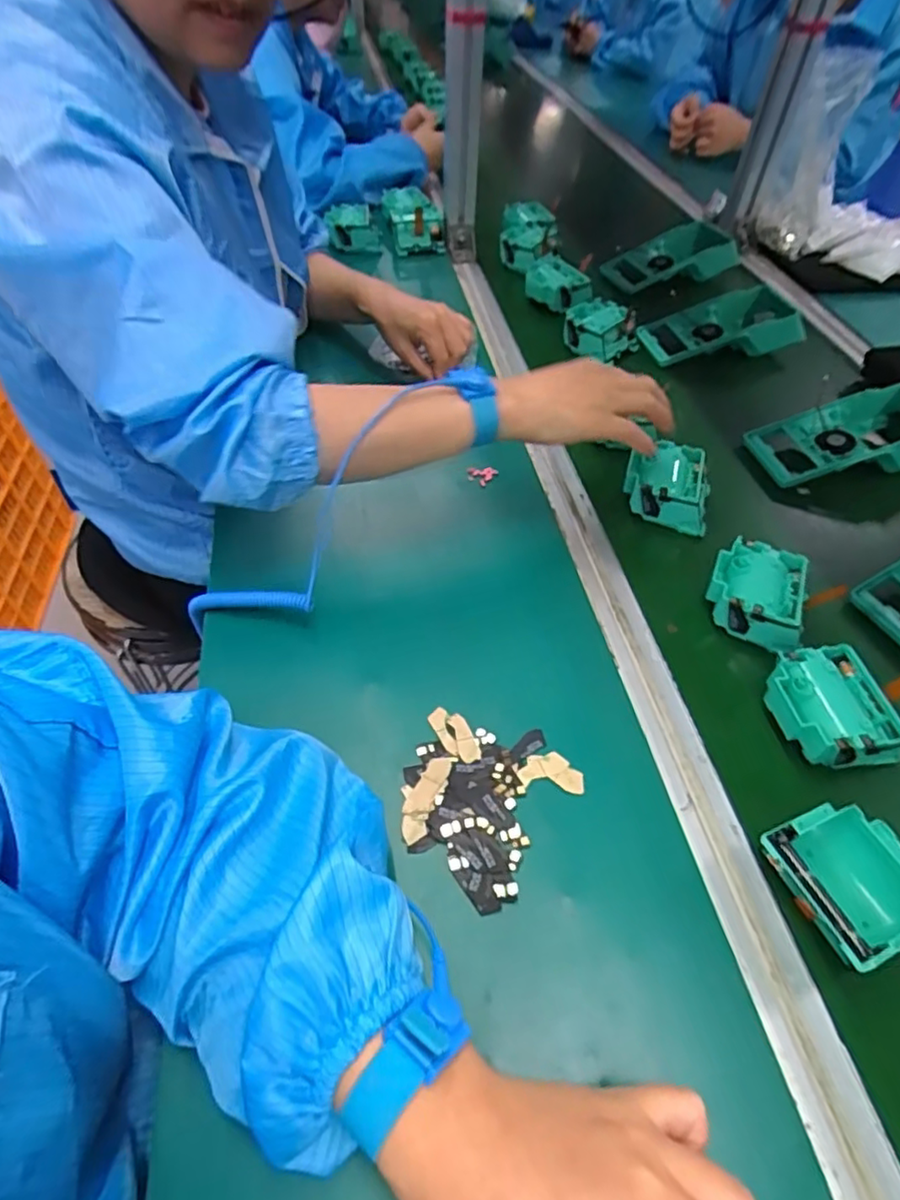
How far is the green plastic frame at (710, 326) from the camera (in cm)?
76.8
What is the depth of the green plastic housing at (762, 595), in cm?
48.0
